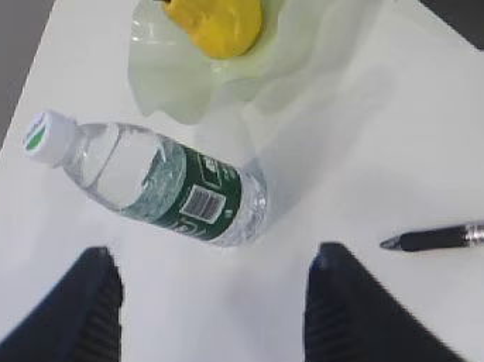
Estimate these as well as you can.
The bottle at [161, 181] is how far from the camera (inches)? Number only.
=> 17
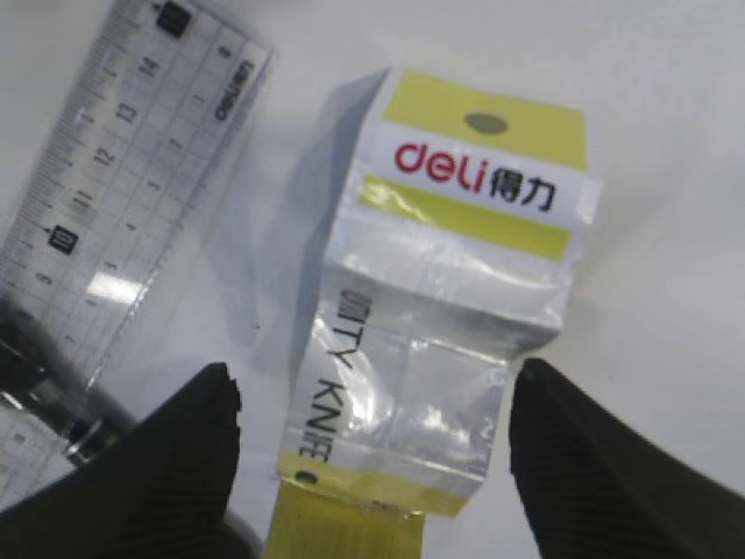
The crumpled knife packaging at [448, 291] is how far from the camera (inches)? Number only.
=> 4
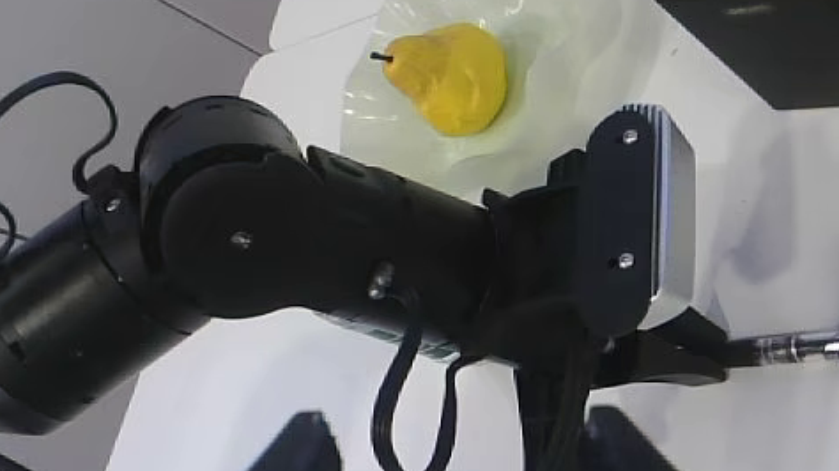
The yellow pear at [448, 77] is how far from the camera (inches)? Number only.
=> 22
